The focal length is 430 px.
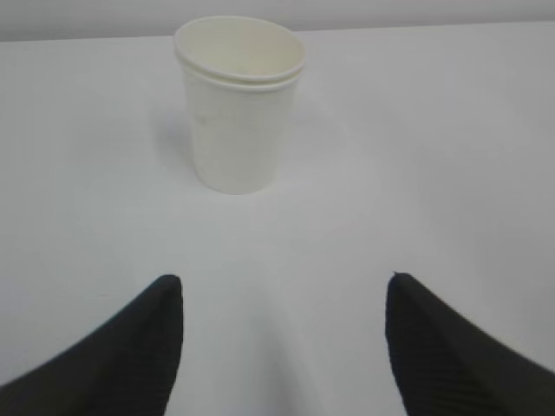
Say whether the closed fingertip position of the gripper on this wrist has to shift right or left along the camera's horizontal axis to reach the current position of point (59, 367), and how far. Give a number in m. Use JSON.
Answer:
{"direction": "left", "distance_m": 0.040}

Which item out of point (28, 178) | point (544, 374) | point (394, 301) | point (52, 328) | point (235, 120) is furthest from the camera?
point (28, 178)

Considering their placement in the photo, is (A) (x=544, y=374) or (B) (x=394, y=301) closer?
(A) (x=544, y=374)

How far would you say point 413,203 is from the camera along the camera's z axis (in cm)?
28.5

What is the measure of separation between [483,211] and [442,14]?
1.204 ft

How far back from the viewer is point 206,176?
0.269 metres

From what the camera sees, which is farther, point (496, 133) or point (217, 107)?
point (496, 133)

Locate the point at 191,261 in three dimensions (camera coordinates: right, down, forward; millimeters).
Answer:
(-47, 37, 231)

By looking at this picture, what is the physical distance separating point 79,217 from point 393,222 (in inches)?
7.39

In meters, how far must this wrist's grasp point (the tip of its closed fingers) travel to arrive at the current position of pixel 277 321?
0.095

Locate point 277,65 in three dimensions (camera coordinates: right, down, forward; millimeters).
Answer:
(0, -75, 248)

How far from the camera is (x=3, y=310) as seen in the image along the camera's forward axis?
198mm

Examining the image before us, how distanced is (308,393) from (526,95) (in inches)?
14.72

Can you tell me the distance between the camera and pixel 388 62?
44.0 centimetres

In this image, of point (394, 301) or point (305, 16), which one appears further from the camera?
point (305, 16)

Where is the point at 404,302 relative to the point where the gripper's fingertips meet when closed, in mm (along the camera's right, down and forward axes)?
(28, -5, -17)

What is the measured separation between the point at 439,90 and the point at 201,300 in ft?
1.018

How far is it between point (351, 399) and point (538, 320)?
0.116m

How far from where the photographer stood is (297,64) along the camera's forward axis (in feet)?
0.729

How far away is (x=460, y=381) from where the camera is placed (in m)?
0.076

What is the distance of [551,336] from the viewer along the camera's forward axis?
22.1 centimetres

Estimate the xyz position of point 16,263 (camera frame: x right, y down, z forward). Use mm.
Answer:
(-132, 35, 217)

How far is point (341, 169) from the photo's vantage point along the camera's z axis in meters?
0.303

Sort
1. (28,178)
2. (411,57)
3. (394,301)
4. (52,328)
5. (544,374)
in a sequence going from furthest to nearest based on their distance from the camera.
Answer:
(411,57) > (28,178) > (52,328) > (394,301) > (544,374)

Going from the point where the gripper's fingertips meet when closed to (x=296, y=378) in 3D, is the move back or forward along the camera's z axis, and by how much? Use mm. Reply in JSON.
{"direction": "forward", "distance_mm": 70}

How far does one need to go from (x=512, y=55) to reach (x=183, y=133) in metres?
0.396

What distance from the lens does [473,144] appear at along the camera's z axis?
1.133 ft
